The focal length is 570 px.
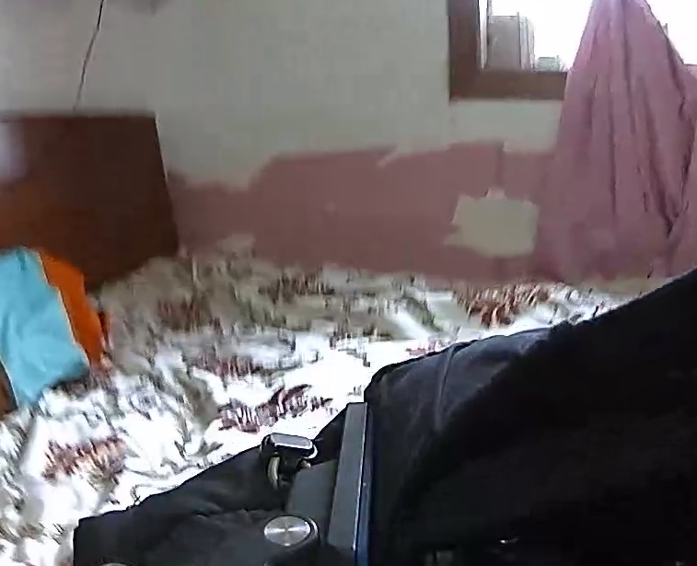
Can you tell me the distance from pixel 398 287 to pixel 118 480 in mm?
752

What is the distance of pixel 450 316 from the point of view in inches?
44.16

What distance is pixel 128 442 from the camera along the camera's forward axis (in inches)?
28.71

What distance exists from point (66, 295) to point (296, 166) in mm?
750

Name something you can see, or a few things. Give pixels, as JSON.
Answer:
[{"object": "floral bed", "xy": [213, 368]}]

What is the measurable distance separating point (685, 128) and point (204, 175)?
1.336 m

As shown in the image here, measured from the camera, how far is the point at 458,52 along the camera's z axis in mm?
1345

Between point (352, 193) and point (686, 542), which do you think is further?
point (352, 193)

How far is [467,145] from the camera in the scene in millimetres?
1391

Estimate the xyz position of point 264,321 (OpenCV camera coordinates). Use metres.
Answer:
(-0.182, 0.084, 1.222)

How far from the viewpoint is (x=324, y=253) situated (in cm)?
158.9

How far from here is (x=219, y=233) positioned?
168.6 cm

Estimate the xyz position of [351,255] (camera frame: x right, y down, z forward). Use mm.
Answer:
(7, -75, 1564)

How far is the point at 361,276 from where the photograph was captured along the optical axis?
129.0 centimetres

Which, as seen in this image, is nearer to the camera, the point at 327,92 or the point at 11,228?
the point at 11,228

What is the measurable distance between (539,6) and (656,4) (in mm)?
316

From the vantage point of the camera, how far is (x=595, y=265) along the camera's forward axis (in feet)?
4.258

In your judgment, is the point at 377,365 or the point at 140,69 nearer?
the point at 377,365
